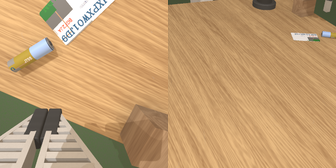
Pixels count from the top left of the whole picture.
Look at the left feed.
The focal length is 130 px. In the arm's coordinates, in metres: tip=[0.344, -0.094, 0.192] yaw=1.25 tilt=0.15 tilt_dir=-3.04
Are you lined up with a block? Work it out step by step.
Block: pixel (156, 139)
Going straight down, the gripper lands at: (67, 76)
Error right in the image ≈ 0.109 m
Error up in the image ≈ -0.058 m
Image right, in the arm's axes = (cos(yaw), sin(yaw)) = (cos(1.25), sin(1.25)) = (0.315, 0.949)
Image up, in the arm's axes = (-sin(yaw), cos(yaw)) = (-0.949, 0.315)
Move = error right * image right + error up * image up = 0.109 * (0.315, 0.949) + (-0.058) * (-0.949, 0.315) = (0.089, 0.085) m
Goal = tip + move = (0.344, -0.094) + (0.089, 0.085) = (0.433, -0.009) m
Length of the move = sqrt(0.089^2 + 0.085^2) = 0.123 m
Lined up (within 0.02 m)? 0.123 >= 0.02, so no
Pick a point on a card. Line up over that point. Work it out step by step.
Card: pixel (72, 16)
Going straight down, the gripper lands at: (67, 76)
Error right in the image ≈ 0.008 m
Error up in the image ≈ 0.082 m
Image right, in the arm's axes = (cos(yaw), sin(yaw)) = (cos(1.25), sin(1.25)) = (0.315, 0.949)
Image up, in the arm's axes = (-sin(yaw), cos(yaw)) = (-0.949, 0.315)
Move = error right * image right + error up * image up = 0.008 * (0.315, 0.949) + 0.082 * (-0.949, 0.315) = (-0.075, 0.033) m
Goal = tip + move = (0.344, -0.094) + (-0.075, 0.033) = (0.269, -0.061) m
Length of the move = sqrt((-0.075)^2 + 0.033^2) = 0.082 m
Lined up already (within 0.02 m)? 0.082 >= 0.02, so no
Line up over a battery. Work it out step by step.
Battery: pixel (31, 55)
Going straight down, the gripper lands at: (67, 76)
Error right in the image ≈ -0.045 m
Error up in the image ≈ 0.034 m
Image right, in the arm's axes = (cos(yaw), sin(yaw)) = (cos(1.25), sin(1.25)) = (0.315, 0.949)
Image up, in the arm's axes = (-sin(yaw), cos(yaw)) = (-0.949, 0.315)
Move = error right * image right + error up * image up = -0.045 * (0.315, 0.949) + 0.034 * (-0.949, 0.315) = (-0.046, -0.032) m
Goal = tip + move = (0.344, -0.094) + (-0.046, -0.032) = (0.298, -0.126) m
Length of the move = sqrt((-0.046)^2 + (-0.032)^2) = 0.056 m
Lined up already (within 0.02 m)? 0.056 >= 0.02, so no
